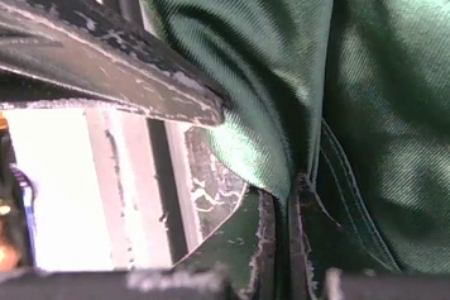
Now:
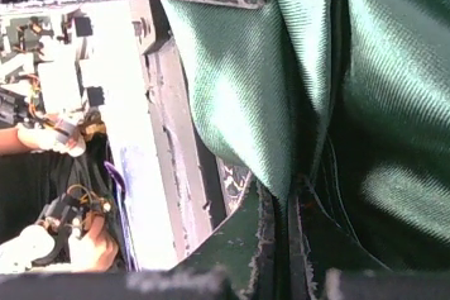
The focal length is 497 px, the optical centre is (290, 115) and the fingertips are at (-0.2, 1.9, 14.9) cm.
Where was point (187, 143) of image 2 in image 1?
[139, 151]
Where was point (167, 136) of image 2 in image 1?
[110, 141]
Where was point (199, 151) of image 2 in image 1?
[155, 160]
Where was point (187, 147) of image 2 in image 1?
[139, 155]
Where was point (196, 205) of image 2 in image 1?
[147, 217]
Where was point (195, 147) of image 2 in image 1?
[150, 155]
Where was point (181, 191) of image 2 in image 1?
[125, 201]
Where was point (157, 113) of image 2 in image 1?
[97, 116]
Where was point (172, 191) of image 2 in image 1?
[113, 200]
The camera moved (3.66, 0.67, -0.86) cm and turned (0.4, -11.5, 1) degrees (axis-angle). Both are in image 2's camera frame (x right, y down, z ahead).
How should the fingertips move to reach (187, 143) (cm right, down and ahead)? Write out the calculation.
Match in image 1: (139, 151)
Lens distortion: small
Corrected for the turn = (139, 151) rotated by (-0.4, 11.5, -1) degrees = (244, 155)
Disparity in x = 244 - 187 = 57 px
Pixels from centre = 244 - 290 = -46 px
Depth = (focal length * move right - pixels from centre * move ahead) / disparity = (497 * 3.66 - (-46) * (-0.86)) / 57 = (1819.02 - 39.56) / 57 = 1779.46 / 57 = 31.2 cm
Right of the camera = (x - centre x) * depth / focal length = (187 - 290) * 31.2 / 497 = -6.5 cm
Down from the camera = (y - centre y) * depth / focal length = (143 - 115) * 31.2 / 497 = 1.8 cm
From the fingertips = (right, down, depth) - fingertips = (-6.5, 1.8, 31.2) - (-0.2, 1.9, 14.9) = (-6.3, -0.1, 16.3) cm
If I closed now, would that point be between the fingertips? no
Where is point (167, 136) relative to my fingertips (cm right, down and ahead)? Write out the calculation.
Match in image 1: (110, 141)
Lens distortion: small
Corrected for the turn = (110, 141) rotated by (-0.4, 11.5, -1) degrees = (217, 145)
Disparity in x = 217 - 167 = 50 px
Pixels from centre = 217 - 290 = -73 px
Depth = (focal length * move right - pixels from centre * move ahead) / disparity = (497 * 3.66 - (-73) * (-0.86)) / 50 = (1819.02 - 62.78) / 50 = 1756.24 / 50 = 35.1 cm
Right of the camera = (x - centre x) * depth / focal length = (167 - 290) * 35.1 / 497 = -8.7 cm
Down from the camera = (y - centre y) * depth / focal length = (136 - 115) * 35.1 / 497 = 1.5 cm
From the fingertips = (right, down, depth) - fingertips = (-8.7, 1.5, 35.1) - (-0.2, 1.9, 14.9) = (-8.5, -0.4, 20.2) cm
If I closed now, would that point be between the fingertips? no
